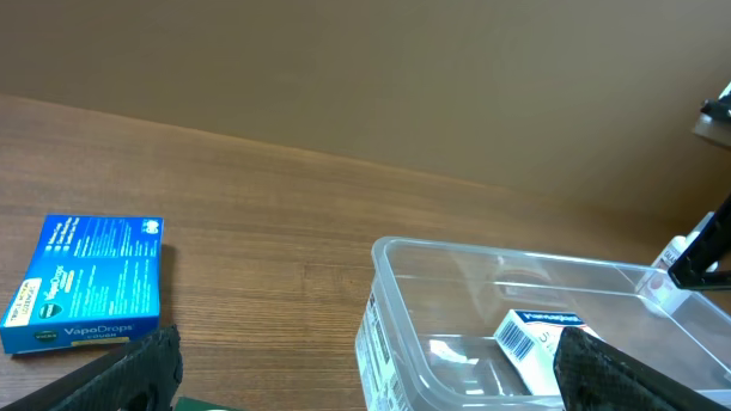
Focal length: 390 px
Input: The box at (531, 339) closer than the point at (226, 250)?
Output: yes
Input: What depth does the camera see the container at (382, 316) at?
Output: 23.4 cm
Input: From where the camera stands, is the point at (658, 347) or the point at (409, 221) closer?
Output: the point at (658, 347)
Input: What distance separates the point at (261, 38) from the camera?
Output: 52.6 cm
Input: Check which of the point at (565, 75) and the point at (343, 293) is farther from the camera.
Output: the point at (565, 75)
